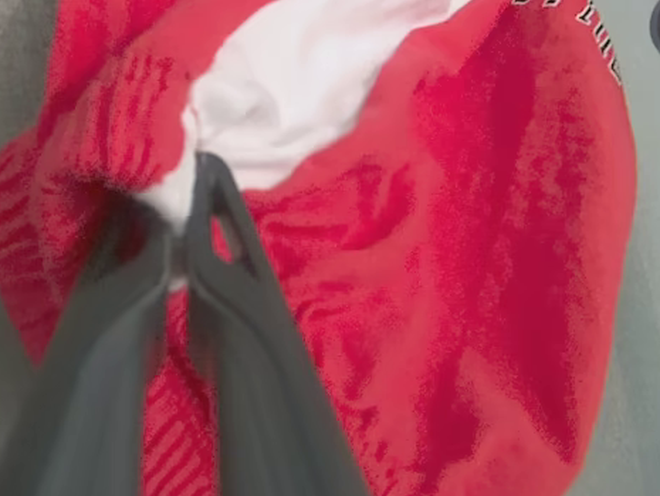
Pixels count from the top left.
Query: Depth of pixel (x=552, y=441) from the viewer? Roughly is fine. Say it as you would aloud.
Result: two hundred seven millimetres
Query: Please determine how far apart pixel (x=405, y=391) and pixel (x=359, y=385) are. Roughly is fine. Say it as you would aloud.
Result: nineteen millimetres
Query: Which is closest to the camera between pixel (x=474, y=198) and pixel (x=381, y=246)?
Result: pixel (x=381, y=246)
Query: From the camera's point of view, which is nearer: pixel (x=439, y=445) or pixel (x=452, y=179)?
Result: pixel (x=439, y=445)
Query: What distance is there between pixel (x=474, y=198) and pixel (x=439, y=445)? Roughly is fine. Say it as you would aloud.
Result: seventy-four millimetres
